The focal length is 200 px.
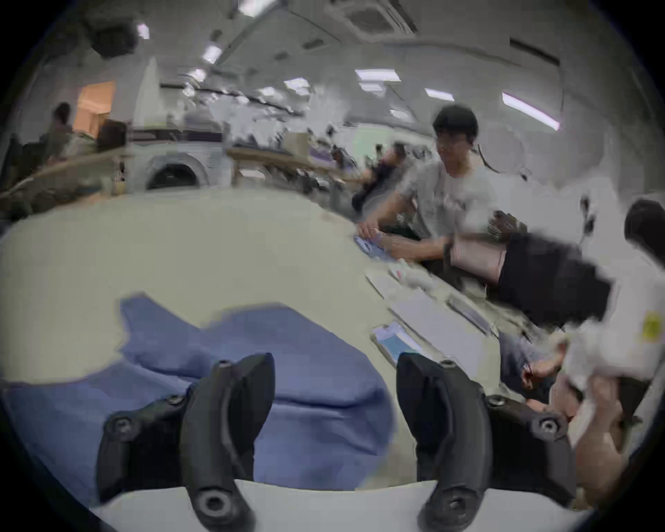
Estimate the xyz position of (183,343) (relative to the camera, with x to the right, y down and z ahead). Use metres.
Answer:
(-0.170, 0.088, 0.172)

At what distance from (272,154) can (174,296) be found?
1.17 meters

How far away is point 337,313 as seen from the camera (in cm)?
32.3

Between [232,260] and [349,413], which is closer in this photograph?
[349,413]

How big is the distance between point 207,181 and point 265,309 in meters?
1.08

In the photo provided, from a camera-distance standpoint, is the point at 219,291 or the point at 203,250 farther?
the point at 203,250

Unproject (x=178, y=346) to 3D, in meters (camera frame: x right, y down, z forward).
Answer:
(-0.174, 0.090, 0.166)

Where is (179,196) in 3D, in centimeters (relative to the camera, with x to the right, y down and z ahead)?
(-59.9, -27.4, 59.2)

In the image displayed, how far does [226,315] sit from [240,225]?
34.3 centimetres

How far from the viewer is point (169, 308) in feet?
0.69

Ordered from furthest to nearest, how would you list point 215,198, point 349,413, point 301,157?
point 301,157 > point 215,198 > point 349,413

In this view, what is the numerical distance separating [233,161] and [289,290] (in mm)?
1056

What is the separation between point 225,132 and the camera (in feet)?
2.75

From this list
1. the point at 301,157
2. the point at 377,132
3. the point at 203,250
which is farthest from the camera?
the point at 377,132

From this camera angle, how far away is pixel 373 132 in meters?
4.36

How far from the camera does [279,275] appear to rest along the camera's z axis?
363 mm

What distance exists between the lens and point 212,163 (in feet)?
2.90

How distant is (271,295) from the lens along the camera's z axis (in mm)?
308

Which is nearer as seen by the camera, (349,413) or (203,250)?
(349,413)

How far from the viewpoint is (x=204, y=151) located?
0.81 meters

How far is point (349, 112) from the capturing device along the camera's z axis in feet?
17.62

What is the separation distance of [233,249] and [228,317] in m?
0.20

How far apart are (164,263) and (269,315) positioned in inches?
9.05
